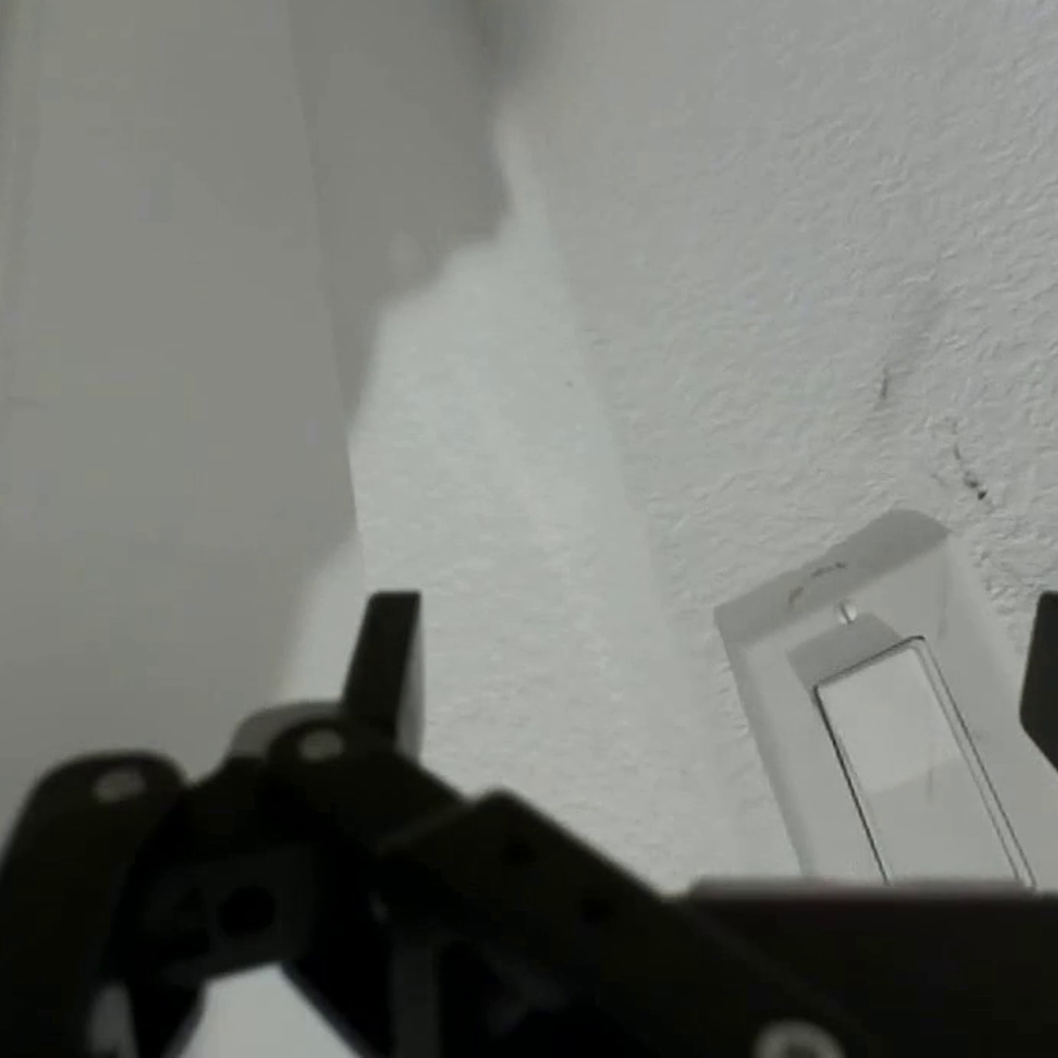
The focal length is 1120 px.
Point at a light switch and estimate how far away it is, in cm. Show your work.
Position in the image: (927, 803)
Edges: (859, 809), (974, 759)
Apparent size = sqrt((974 - 859)^2 + (809 - 759)^2) = 125 px
Actual size ≈ 3.2 cm
Depth = focal length * actual size / apparent size = 1120 * 3.2 / 125 = 28.7 cm
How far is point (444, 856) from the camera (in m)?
0.09
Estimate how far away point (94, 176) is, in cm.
23.8
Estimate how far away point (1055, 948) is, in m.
0.09
